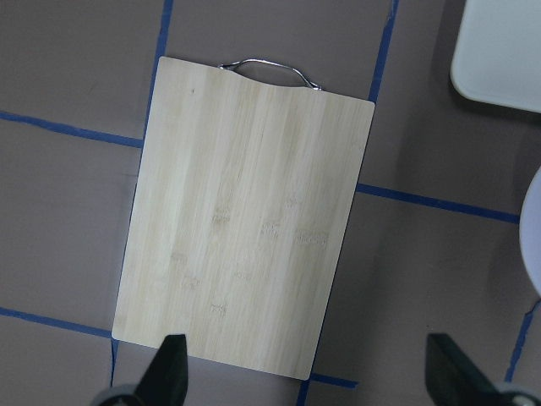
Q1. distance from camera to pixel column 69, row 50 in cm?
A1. 44.0 cm.

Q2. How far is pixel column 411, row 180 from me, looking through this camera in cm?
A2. 44.6 cm.

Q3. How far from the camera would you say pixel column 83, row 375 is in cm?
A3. 48.7 cm.

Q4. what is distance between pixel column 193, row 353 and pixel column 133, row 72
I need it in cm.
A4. 33.3 cm.

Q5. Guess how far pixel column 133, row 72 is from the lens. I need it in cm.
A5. 44.1 cm.

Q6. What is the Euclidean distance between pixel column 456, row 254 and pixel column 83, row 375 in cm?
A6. 47.5 cm.

